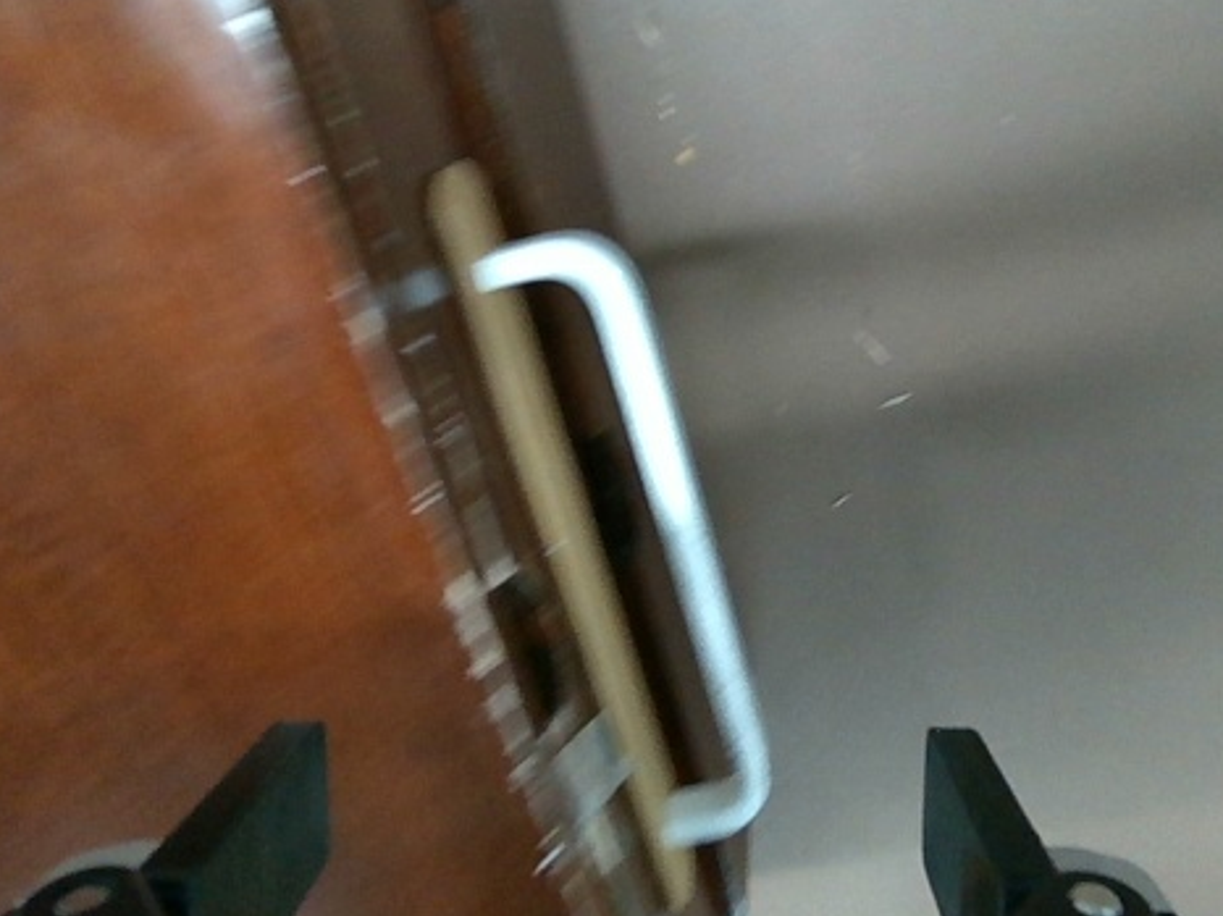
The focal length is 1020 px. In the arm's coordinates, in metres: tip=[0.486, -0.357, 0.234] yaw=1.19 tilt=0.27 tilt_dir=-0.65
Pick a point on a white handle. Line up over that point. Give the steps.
White handle: pixel (712, 812)
Going straight down, the gripper lands at: (669, 533)
Gap right in the picture ≈ 0.009 m
Gap up in the picture ≈ -0.075 m
Picture right, in the arm's axes = (cos(yaw), sin(yaw)) = (cos(1.19), sin(1.19)) = (0.372, 0.928)
Picture up, in the arm's axes = (-sin(yaw), cos(yaw)) = (-0.928, 0.372)
Move = gap right · picture right + gap up · picture up = 0.009 · (0.372, 0.928) + (-0.075) · (-0.928, 0.372) = (0.073, -0.020) m
Goal = tip + move = (0.486, -0.357) + (0.073, -0.020) = (0.559, -0.377) m
Length of the move = √(0.073² + (-0.020)²) = 0.076 m
Already lined up (within 0.02 m)? 0.076 ≥ 0.02, so no
